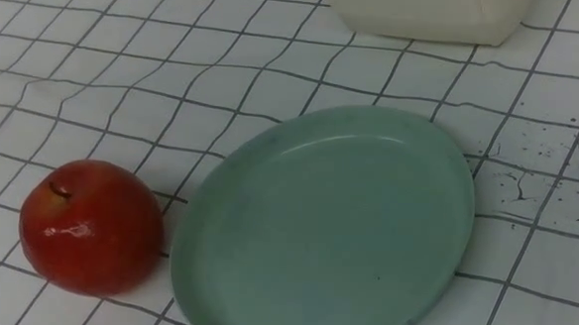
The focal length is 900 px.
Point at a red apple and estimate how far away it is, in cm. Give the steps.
Position in the image: (90, 219)
Edges: (19, 228), (163, 228)
Apparent size = 163 - 19 = 144 px
Actual size: about 8.1 cm
Depth = focal length * actual size / apparent size = 900 * 8.1 / 144 = 50.6 cm
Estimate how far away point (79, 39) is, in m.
0.751
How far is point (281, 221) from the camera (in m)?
0.553
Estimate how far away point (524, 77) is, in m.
0.578
